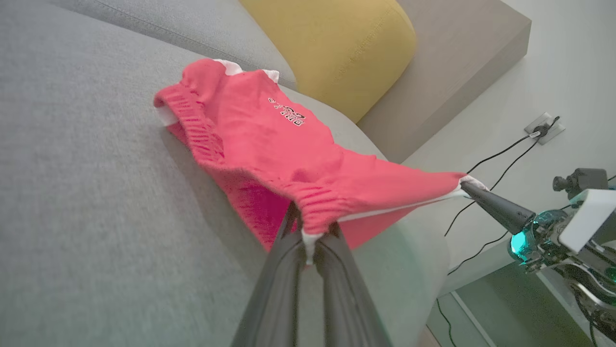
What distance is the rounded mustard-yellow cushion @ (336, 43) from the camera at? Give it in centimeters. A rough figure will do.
69 cm
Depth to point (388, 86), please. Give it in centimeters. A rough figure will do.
89 cm
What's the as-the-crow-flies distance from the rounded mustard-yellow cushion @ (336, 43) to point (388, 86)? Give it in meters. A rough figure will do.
0.30 m
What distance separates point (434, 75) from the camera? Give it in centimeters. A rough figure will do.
82 cm
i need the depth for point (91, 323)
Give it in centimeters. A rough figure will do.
10 cm
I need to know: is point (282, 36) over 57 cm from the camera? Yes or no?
Yes
